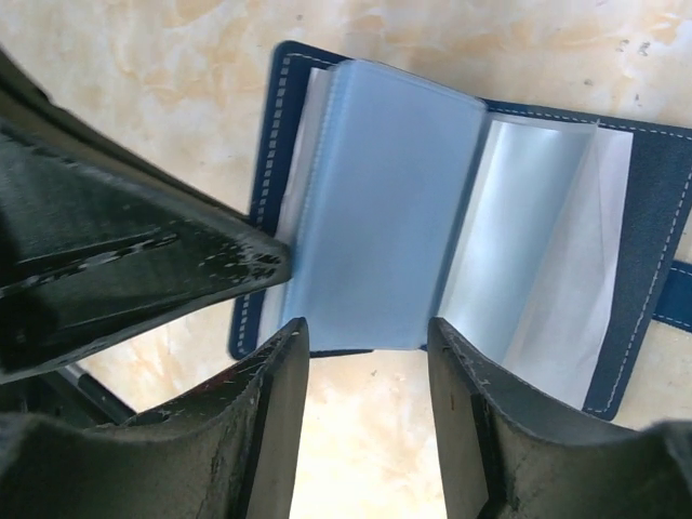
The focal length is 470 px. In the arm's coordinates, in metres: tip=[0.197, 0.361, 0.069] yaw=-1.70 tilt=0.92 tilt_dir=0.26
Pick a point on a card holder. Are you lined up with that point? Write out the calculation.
Card holder: at (671, 148)
Where the gripper would land if lowered straight down: (390, 319)
Gap right in the image ~ 0.086 m
Gap up in the image ~ 0.058 m
Image right, in the arm's axes = (cos(yaw), sin(yaw)) = (cos(-1.70), sin(-1.70)) = (-0.129, -0.992)
Image up, in the arm's axes = (-sin(yaw), cos(yaw)) = (0.992, -0.129)
Move = gap right * image right + gap up * image up = 0.086 * (-0.129, -0.992) + 0.058 * (0.992, -0.129) = (0.046, -0.093) m
Goal = tip + move = (0.197, 0.361) + (0.046, -0.093) = (0.243, 0.268) m
Distance to move = sqrt(0.046**2 + (-0.093)**2) = 0.104 m
Lined up (within 0.02 m)? 0.104 >= 0.02, so no
